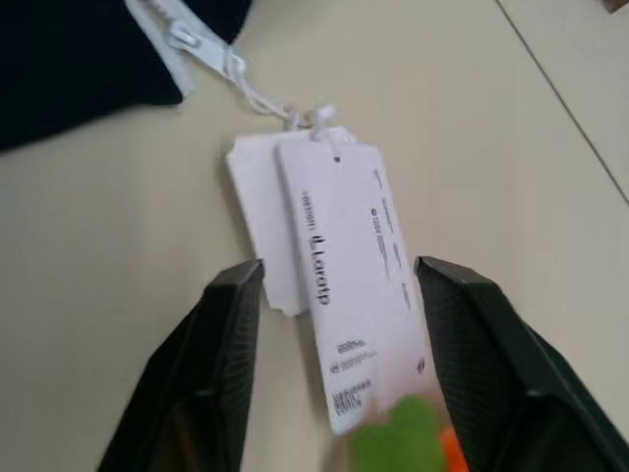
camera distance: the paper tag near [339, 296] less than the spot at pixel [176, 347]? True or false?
False
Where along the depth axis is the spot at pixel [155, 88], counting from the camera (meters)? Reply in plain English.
The range from the camera to the spot at pixel [155, 88] is 0.145 meters.
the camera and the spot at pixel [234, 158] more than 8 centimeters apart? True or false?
True
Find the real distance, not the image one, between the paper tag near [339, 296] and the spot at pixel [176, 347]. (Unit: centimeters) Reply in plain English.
distance from the paper tag near [339, 296] to the spot at pixel [176, 347] is roughly 8.4 centimeters
